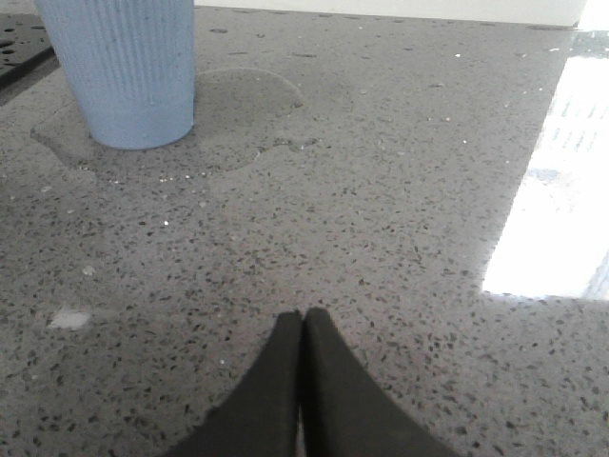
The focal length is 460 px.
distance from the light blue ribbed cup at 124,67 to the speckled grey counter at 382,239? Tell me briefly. Straight line: 14.4 centimeters.
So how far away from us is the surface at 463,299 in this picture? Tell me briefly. 17.8 centimeters.
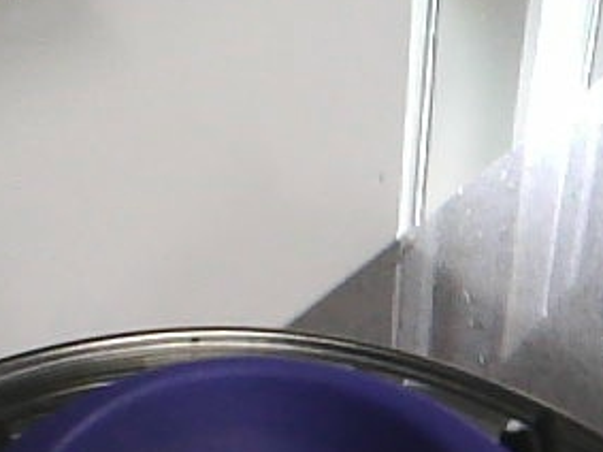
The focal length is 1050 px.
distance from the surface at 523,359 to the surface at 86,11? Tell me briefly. Straight line: 37.7 centimeters.
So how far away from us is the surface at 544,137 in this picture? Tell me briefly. 102.2 centimeters.
